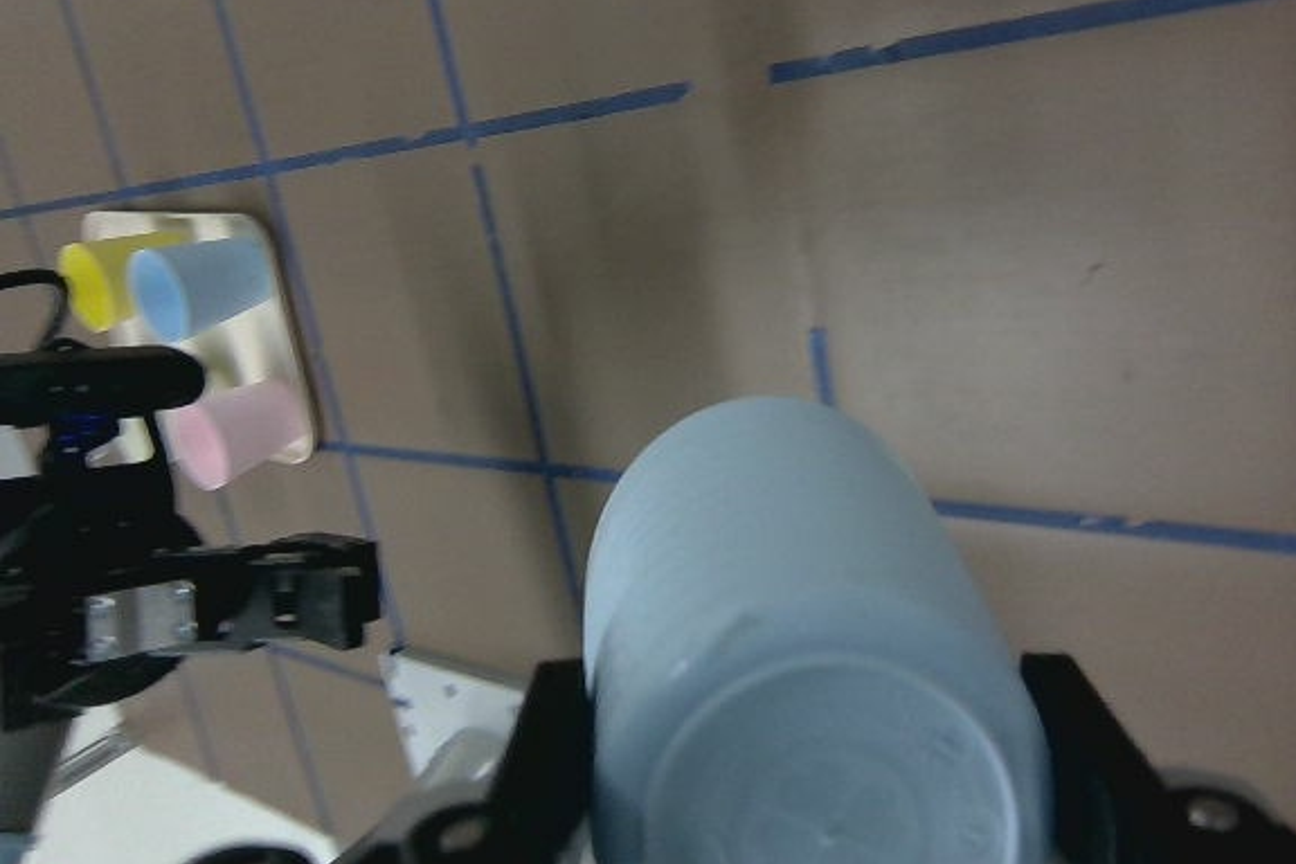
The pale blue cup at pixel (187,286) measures 0.065 m across.
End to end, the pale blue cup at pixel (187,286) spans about 0.109 m.
